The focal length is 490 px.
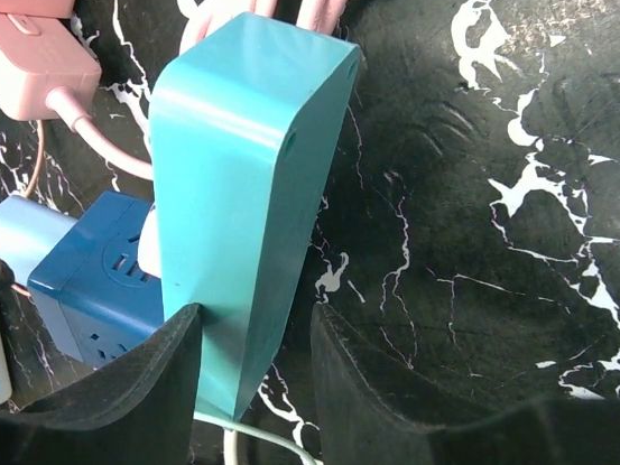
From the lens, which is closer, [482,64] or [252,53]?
[252,53]

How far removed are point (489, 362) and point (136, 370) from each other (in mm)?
146

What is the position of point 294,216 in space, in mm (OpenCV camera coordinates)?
(-5, -4, 132)

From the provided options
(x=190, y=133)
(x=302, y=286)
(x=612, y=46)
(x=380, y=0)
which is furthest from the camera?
(x=302, y=286)

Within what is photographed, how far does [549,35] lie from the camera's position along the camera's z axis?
15.7 cm

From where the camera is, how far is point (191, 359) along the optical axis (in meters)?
0.116

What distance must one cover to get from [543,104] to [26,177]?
0.291 m

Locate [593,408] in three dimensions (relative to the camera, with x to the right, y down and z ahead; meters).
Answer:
(0.020, 0.012, 0.035)

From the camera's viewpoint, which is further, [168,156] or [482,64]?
[482,64]

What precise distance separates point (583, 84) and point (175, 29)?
163 millimetres

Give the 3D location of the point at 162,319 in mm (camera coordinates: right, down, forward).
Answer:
(-54, 32, 170)

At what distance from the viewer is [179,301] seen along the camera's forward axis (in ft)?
0.477

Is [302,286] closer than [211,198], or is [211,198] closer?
[211,198]

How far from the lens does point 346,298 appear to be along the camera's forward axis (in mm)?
212

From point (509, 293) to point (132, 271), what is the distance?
0.140m

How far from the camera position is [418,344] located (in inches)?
7.94

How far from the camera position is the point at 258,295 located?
0.440ft

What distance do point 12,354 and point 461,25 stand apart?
1.275ft

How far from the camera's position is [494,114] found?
0.169m

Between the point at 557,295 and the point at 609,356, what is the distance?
2.6 centimetres

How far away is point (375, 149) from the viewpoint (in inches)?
7.50

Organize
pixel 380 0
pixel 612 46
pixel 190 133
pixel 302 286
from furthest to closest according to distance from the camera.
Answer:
pixel 302 286, pixel 380 0, pixel 612 46, pixel 190 133

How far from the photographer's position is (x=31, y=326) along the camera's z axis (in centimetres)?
34.1
